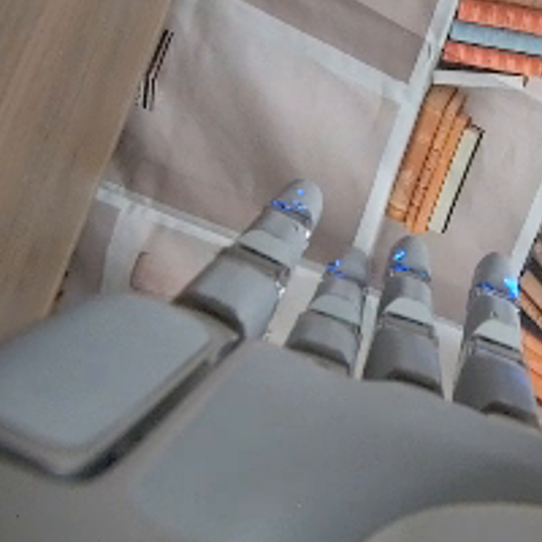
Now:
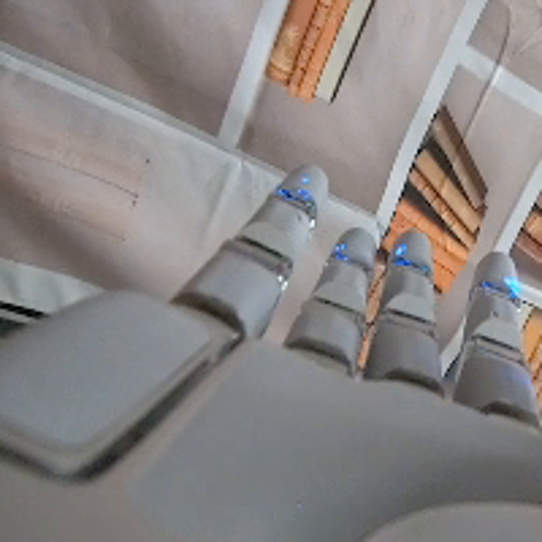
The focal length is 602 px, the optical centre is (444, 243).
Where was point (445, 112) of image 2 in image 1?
out of view
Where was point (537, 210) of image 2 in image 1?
out of view
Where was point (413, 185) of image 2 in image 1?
[519, 305]
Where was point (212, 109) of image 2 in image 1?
[338, 248]
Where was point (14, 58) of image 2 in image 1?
[173, 217]
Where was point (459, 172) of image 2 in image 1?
out of view
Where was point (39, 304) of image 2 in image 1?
hidden
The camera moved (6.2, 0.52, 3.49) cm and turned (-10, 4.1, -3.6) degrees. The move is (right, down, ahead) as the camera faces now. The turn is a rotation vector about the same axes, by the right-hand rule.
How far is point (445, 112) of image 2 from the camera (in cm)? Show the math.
Same point in image 1: out of view, so can't triangulate
Depth by eye ≈ 57.6 cm
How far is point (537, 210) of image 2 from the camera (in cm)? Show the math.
Same point in image 1: out of view, so can't triangulate
Depth by eye ≈ 64.0 cm
